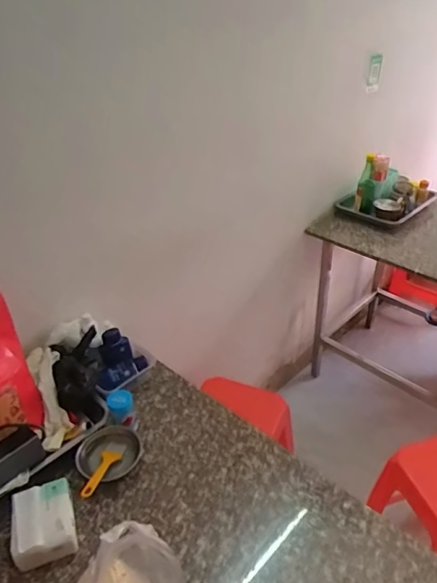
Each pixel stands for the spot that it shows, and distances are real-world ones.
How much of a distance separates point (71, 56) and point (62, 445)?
0.66 metres

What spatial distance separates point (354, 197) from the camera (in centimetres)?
170.4

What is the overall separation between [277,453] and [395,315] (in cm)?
163.4

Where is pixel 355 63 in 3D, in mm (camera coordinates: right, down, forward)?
(464, -773, 1573)

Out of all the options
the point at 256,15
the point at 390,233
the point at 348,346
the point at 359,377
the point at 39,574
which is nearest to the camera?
the point at 39,574

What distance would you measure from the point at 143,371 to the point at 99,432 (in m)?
0.17

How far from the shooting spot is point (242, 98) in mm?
1249

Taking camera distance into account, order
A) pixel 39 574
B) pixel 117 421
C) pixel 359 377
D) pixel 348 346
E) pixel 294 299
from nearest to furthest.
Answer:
1. pixel 39 574
2. pixel 117 421
3. pixel 294 299
4. pixel 359 377
5. pixel 348 346

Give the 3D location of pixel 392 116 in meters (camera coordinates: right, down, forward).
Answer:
(0.662, -0.666, 1.764)

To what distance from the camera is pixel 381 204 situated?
1.66 meters

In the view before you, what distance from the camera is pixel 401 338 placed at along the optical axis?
7.324ft

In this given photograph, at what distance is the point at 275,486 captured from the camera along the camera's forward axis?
2.740 feet

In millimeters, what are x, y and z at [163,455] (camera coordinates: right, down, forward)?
(-106, 317, 899)

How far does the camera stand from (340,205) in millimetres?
1718

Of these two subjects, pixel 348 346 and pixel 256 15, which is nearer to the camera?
pixel 256 15

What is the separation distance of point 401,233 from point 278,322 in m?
0.55

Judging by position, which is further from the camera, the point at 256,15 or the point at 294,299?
the point at 294,299

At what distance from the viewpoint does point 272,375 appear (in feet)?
6.23

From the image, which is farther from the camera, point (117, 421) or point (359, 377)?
point (359, 377)

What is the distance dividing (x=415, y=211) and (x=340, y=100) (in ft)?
1.57

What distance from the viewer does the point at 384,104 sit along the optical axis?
1705 mm

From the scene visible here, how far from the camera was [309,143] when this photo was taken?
1.52 m

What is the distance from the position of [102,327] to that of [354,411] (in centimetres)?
132.9
